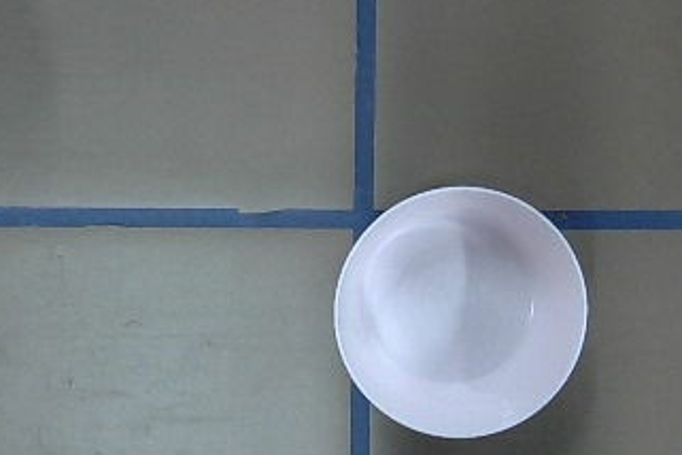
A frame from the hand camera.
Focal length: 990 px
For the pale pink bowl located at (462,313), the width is 12.1 centimeters.
